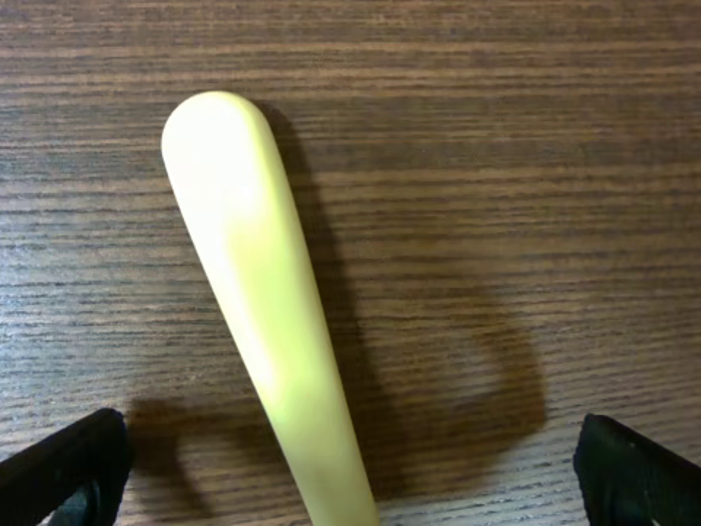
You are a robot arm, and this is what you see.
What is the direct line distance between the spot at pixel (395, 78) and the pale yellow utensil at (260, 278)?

2.1 inches

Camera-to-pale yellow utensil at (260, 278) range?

3.6 inches

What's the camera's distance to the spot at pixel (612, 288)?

4.3 inches

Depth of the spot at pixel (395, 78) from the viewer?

4.1 inches

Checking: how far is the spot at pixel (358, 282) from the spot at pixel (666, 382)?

3.0 inches

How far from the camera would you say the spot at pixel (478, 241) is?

4.2 inches

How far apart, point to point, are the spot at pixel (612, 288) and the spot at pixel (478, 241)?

1.3 inches

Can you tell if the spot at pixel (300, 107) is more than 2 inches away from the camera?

yes

